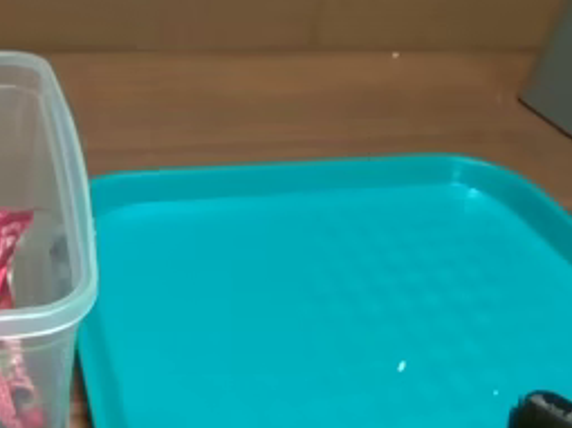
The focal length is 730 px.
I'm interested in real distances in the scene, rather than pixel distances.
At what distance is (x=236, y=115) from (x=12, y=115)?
0.233 metres

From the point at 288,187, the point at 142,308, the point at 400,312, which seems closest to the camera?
the point at 142,308

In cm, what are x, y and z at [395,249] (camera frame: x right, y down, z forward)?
(5.9, 1.9, 42.6)

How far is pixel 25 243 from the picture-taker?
0.300 metres

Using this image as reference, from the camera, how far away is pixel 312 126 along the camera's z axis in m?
0.544

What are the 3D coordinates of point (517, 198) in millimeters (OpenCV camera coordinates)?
(139, -11, 480)

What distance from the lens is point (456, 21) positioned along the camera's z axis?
698mm

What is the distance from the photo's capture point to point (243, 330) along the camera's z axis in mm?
351

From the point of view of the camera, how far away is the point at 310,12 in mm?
637

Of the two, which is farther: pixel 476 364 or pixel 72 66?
pixel 72 66

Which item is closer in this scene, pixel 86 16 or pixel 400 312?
pixel 400 312

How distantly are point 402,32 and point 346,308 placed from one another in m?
0.380

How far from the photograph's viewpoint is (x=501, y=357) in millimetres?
371

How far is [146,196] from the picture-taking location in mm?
419

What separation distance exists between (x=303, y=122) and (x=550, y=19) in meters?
0.325

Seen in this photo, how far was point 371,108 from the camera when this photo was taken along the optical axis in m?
0.587

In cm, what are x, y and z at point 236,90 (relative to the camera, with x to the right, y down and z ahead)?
(-4.0, -9.7, 57.0)

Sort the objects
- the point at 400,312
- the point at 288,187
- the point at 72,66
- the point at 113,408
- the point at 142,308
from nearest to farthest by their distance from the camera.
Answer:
1. the point at 113,408
2. the point at 142,308
3. the point at 400,312
4. the point at 288,187
5. the point at 72,66

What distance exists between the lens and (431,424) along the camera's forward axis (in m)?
0.328

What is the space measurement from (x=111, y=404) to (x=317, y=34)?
0.442 meters

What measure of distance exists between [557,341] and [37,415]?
26.7 cm

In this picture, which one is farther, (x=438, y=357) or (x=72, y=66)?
(x=72, y=66)

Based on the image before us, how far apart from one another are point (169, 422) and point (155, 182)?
0.529ft
